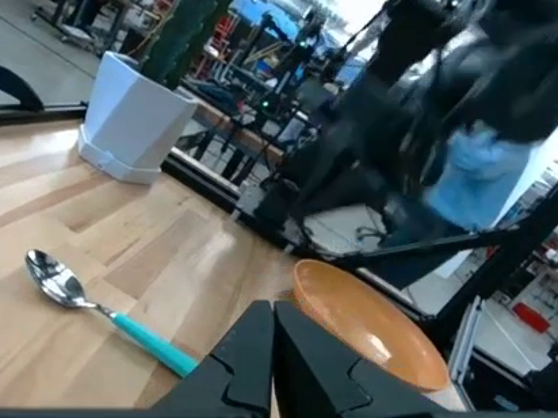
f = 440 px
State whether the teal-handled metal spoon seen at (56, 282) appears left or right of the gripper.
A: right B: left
B
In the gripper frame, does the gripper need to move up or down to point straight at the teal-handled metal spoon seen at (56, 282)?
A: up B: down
B
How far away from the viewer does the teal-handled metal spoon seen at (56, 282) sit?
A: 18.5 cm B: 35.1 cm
B
